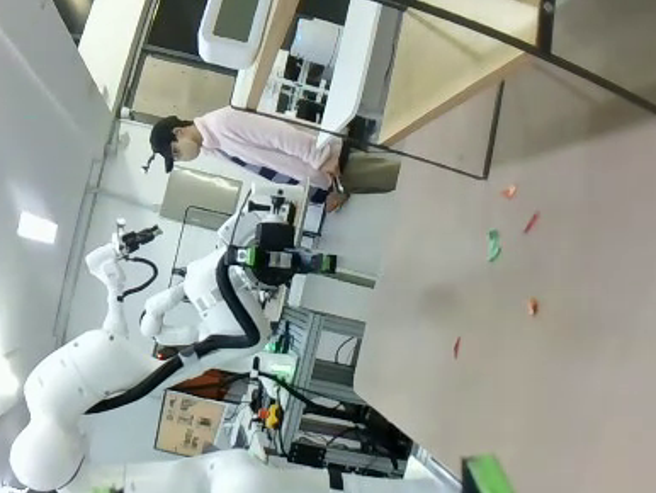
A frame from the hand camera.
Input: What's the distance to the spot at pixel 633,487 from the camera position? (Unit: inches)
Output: 18.7 in
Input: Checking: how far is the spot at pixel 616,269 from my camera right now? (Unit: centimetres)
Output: 62.4 cm
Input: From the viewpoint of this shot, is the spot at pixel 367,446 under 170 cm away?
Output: Nope
